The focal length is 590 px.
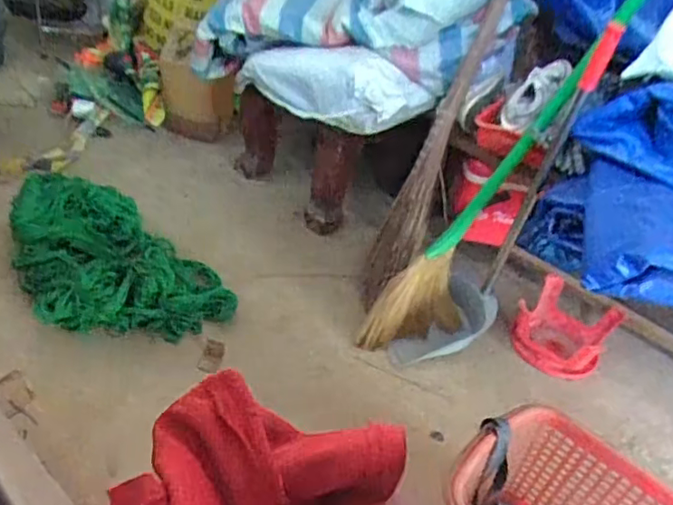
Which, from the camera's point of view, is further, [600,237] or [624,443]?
[624,443]

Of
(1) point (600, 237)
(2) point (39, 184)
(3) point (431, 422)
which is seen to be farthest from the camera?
(2) point (39, 184)

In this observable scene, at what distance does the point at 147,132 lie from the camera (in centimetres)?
214.2

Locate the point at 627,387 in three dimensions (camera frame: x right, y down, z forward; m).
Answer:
(0.693, 0.325, 1.438)

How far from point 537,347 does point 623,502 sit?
52.5cm

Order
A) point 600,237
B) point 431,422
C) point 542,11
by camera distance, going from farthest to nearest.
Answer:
1. point 542,11
2. point 431,422
3. point 600,237

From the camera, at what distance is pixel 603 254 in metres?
1.045

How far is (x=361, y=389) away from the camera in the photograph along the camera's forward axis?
53.20 inches

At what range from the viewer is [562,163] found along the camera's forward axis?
1.296 metres

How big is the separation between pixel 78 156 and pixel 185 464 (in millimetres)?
1918

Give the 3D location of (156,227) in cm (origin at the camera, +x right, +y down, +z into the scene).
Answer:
(-56.9, -7.8, 182.0)

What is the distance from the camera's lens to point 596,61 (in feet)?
3.807

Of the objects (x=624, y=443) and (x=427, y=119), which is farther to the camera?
(x=427, y=119)

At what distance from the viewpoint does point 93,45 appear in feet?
7.472

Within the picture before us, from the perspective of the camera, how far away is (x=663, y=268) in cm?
101.5

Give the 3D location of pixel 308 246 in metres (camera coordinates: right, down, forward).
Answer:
(-0.088, -0.017, 1.806)

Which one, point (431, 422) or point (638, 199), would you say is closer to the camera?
point (638, 199)

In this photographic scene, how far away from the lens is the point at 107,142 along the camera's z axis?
2.113 meters

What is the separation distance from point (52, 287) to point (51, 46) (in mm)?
1350

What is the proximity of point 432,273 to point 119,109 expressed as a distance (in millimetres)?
1343

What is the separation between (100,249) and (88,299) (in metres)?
0.300

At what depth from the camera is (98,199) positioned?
1462 millimetres
